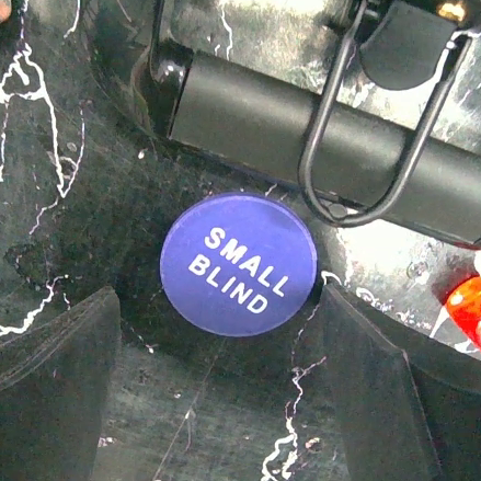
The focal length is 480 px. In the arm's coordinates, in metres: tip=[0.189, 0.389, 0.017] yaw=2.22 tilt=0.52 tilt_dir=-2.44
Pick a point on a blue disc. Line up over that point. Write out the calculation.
Blue disc: pixel (240, 250)
Going straight down, the gripper lands at: (201, 290)
Offset right in the picture ≈ 0.013 m
Offset up in the picture ≈ 0.018 m
Picture right, in the arm's axes = (cos(yaw), sin(yaw)) = (cos(2.22), sin(2.22)) = (-0.605, 0.797)
Picture up, in the arm's axes = (-sin(yaw), cos(yaw)) = (-0.797, -0.605)
Move = offset right · picture right + offset up · picture up = 0.013 · (-0.605, 0.797) + 0.018 · (-0.797, -0.605) = (-0.022, -0.001) m
Target = tip + move = (0.189, 0.389) + (-0.022, -0.001) = (0.167, 0.388) m
Length of the move = √((-0.022)² + (-0.001)²) = 0.022 m
Lined up to begin with (within 0.02 m)? 0.022 ≥ 0.02, so no
